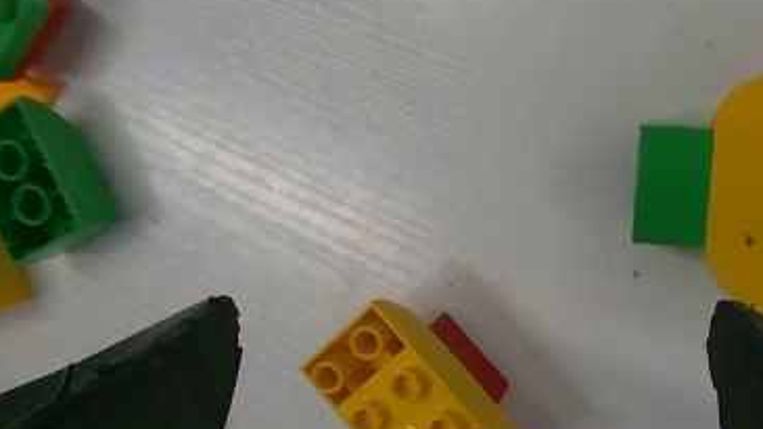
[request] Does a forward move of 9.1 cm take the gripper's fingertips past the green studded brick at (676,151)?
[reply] yes
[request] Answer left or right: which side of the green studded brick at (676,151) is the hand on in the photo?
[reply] left
